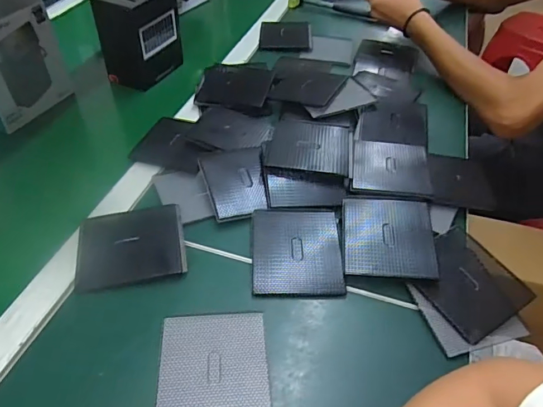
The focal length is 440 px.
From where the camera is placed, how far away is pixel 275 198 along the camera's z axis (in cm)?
54.1

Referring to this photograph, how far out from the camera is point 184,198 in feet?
1.77

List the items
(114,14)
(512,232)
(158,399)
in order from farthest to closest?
(512,232) → (114,14) → (158,399)

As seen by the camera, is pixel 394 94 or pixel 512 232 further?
pixel 512 232

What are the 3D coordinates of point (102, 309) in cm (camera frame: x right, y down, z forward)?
(-16.8, 10.6, 43.7)

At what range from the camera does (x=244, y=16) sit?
53.29 inches

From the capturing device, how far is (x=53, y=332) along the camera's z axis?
1.383 feet

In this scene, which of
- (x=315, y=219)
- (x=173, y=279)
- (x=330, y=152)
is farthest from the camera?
(x=330, y=152)

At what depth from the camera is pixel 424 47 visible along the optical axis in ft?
2.56

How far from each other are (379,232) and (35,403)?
372mm

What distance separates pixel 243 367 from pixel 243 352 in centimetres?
1.4

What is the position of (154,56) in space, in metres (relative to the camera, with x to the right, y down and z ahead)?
(-0.193, -0.243, 0.723)

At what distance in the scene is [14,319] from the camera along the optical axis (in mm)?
426

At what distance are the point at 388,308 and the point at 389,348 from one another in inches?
1.68

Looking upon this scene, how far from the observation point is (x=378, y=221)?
1.659ft

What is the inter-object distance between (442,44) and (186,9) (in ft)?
1.77

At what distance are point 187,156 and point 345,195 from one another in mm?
217

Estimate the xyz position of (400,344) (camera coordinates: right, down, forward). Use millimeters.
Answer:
(126, 138, 427)

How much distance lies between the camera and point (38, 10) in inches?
24.19

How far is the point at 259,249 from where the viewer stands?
1.597 ft

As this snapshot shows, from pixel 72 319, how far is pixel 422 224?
1.264 ft

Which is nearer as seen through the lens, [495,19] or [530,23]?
[530,23]

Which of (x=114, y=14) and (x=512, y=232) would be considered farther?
(x=512, y=232)
